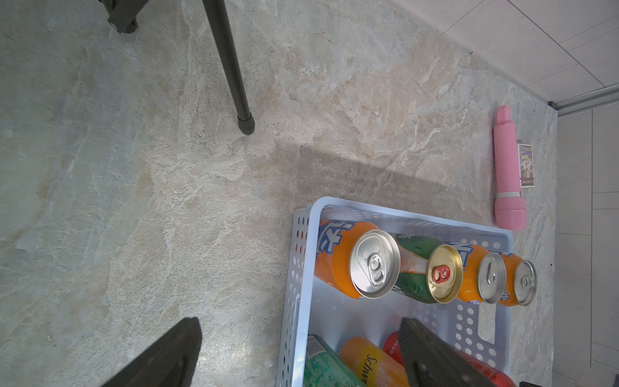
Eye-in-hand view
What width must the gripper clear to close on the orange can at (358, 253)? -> 7.3 cm
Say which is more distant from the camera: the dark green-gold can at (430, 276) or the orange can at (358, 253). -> The dark green-gold can
